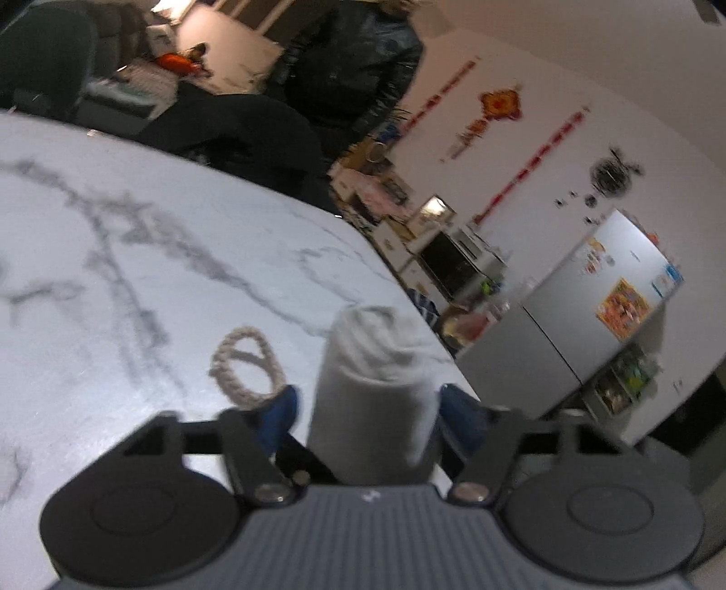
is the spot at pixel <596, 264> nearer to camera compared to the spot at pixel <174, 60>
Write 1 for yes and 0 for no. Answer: 1
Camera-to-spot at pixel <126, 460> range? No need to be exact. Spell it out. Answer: Six centimetres
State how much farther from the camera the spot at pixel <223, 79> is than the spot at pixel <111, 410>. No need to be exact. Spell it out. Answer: Two hundred seventy-two centimetres
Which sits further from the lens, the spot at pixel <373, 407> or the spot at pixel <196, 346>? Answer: The spot at pixel <196, 346>
